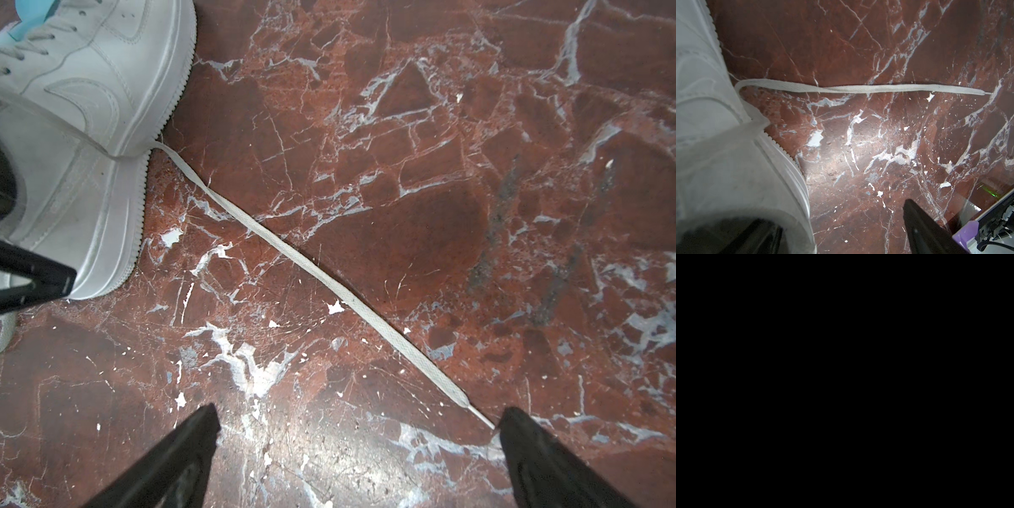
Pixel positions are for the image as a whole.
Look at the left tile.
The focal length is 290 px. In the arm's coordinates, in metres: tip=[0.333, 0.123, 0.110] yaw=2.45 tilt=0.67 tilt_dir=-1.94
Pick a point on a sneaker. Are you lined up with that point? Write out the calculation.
Sneaker: pixel (82, 132)
Where the gripper would land, going straight down: (389, 362)
Offset right in the image: about -0.200 m
Offset up in the image: about 0.146 m
Image right, in the arm's axes = (cos(yaw), sin(yaw)) = (cos(2.45), sin(2.45)) = (-0.770, 0.638)
Image up, in the arm's axes = (-sin(yaw), cos(yaw)) = (-0.638, -0.770)
Move = offset right * image right + offset up * image up = -0.200 * (-0.770, 0.638) + 0.146 * (-0.638, -0.770) = (0.061, -0.240) m
Goal = tip + move = (0.333, 0.123) + (0.061, -0.240) = (0.394, -0.117) m
Distance to move = sqrt(0.061^2 + (-0.240)^2) = 0.248 m
Lined up (within 0.02 m)? 0.248 >= 0.02, so no
